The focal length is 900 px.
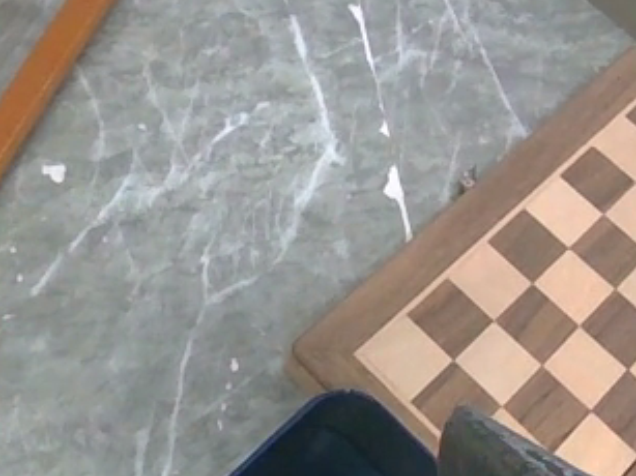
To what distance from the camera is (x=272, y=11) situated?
0.530m

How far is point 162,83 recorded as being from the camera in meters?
0.489

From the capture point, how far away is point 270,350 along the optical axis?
1.403ft

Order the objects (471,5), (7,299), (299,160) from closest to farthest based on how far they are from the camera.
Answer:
(7,299), (299,160), (471,5)

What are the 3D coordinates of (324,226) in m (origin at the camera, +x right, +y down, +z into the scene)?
(0.002, -0.005, 0.467)

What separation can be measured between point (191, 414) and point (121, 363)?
41 millimetres

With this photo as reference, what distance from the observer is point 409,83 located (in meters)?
0.525

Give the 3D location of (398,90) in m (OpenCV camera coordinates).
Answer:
(0.043, -0.082, 0.522)

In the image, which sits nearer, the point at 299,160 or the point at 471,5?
the point at 299,160

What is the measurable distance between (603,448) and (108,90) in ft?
1.001

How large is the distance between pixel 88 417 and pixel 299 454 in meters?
0.097

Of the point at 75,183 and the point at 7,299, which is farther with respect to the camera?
the point at 75,183

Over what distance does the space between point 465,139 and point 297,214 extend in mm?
111

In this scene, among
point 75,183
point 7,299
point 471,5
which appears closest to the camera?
point 7,299

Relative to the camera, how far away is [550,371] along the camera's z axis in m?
0.427

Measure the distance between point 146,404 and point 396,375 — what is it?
115 millimetres

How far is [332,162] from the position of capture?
488 millimetres

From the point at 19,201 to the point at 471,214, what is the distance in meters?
0.226

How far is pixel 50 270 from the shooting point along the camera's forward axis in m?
0.422

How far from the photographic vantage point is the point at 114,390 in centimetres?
40.1

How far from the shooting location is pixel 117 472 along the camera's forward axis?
0.383m

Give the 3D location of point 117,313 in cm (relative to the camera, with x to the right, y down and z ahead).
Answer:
(-9.7, 3.6, 41.9)
